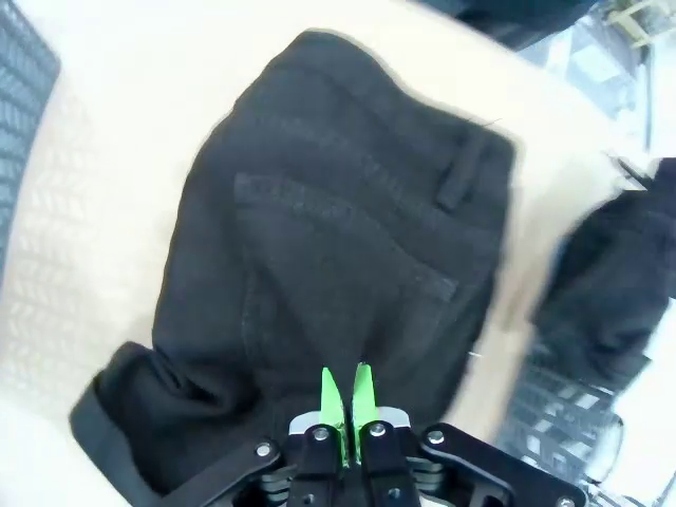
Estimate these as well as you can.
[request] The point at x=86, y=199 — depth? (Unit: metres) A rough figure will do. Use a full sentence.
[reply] The point at x=86, y=199 lies at roughly 0.23 meters from the camera.
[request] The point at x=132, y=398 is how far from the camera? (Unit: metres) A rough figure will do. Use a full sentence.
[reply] From the lens, the point at x=132, y=398 is about 0.12 meters away.
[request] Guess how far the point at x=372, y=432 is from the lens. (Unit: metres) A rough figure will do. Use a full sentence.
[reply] Measured from the camera, the point at x=372, y=432 is 0.08 meters away.
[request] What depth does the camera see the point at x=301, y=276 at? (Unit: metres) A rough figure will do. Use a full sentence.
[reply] The camera depth at the point at x=301, y=276 is 0.12 meters.
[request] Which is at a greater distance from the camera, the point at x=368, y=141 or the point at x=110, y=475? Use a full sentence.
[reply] For the point at x=368, y=141 versus the point at x=110, y=475, the deeper object is the point at x=368, y=141.
